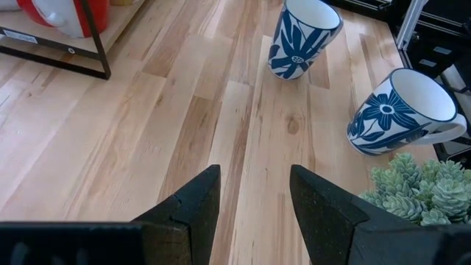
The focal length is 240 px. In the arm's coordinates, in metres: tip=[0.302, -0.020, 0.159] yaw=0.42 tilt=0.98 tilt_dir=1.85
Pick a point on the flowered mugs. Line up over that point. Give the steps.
Flowered mugs: at (302, 37)
Where the gripper would land: (214, 246)
Gap right in the image ≈ 0.096 m
Gap up in the image ≈ 0.251 m
Image right, in the arm's axes = (cos(yaw), sin(yaw)) = (cos(0.42), sin(0.42)) = (0.913, 0.408)
Image up, in the arm's axes = (-sin(yaw), cos(yaw)) = (-0.408, 0.913)
Move = gap right * image right + gap up * image up = 0.096 * (0.913, 0.408) + 0.251 * (-0.408, 0.913) = (-0.015, 0.268) m
Goal = tip + move = (0.302, -0.020) + (-0.015, 0.268) = (0.287, 0.248) m
Distance to move = sqrt((-0.015)^2 + 0.268^2) = 0.268 m
Lined up to begin with (within 0.02 m)? 0.268 >= 0.02, so no
